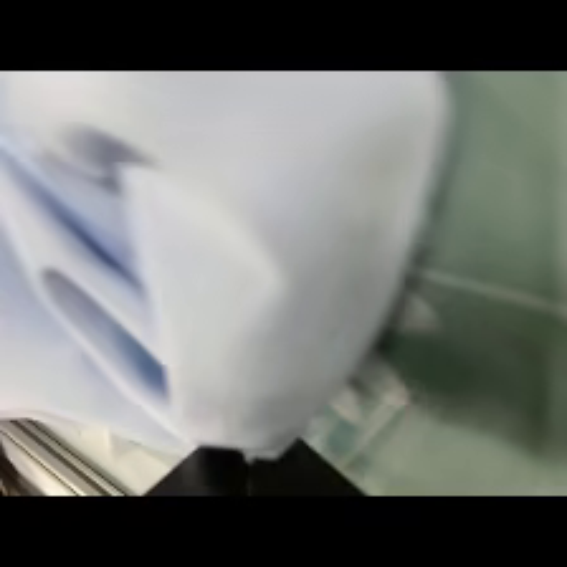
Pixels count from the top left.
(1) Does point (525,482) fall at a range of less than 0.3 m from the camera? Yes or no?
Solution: yes
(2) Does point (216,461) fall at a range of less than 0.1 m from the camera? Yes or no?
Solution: no
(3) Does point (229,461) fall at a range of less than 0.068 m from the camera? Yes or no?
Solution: no
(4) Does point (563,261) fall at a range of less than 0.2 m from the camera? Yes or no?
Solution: yes
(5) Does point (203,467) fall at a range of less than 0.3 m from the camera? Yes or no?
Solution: yes
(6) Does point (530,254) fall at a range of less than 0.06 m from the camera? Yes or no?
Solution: no
